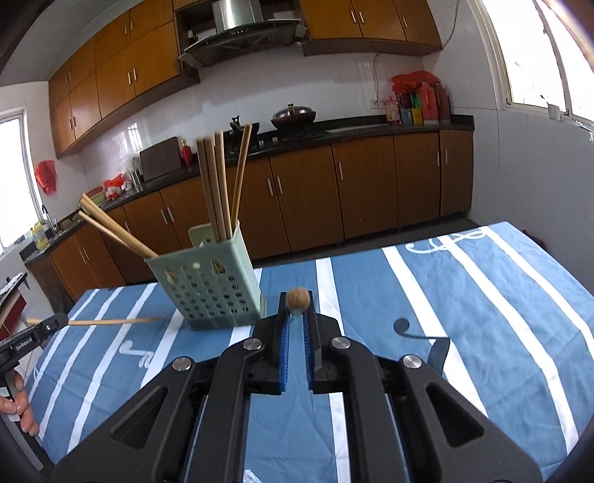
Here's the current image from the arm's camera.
Between the point at <309, 250> and the point at <378, 188>, the one more in the foreground is the point at <378, 188>.
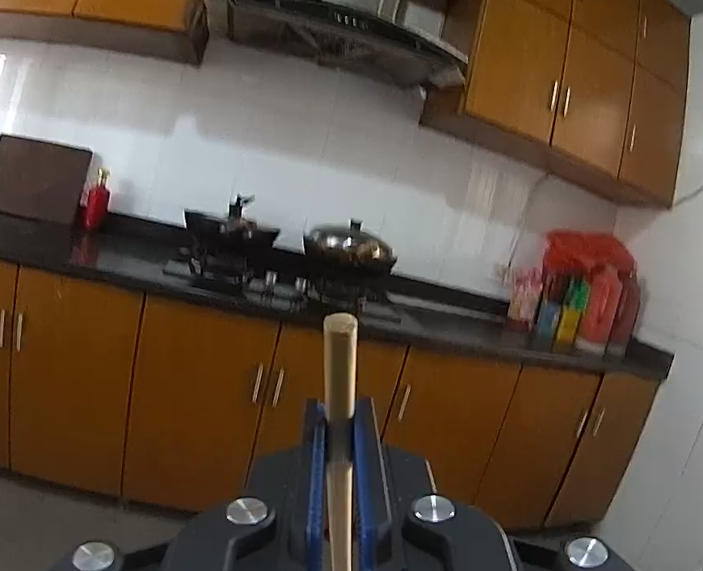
Between the point at <480, 439> and the point at <152, 430>, the one more in the foreground is the point at <152, 430>.
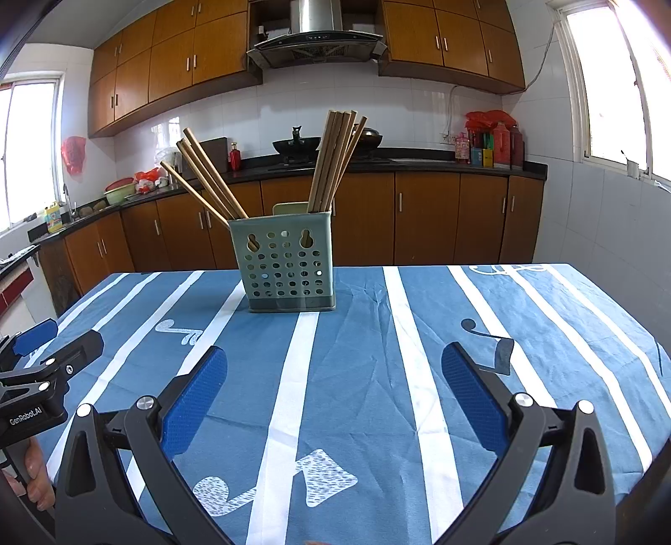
Between the point at <143, 362> and the point at <383, 71>, the one more in the foreground is the point at <143, 362>.
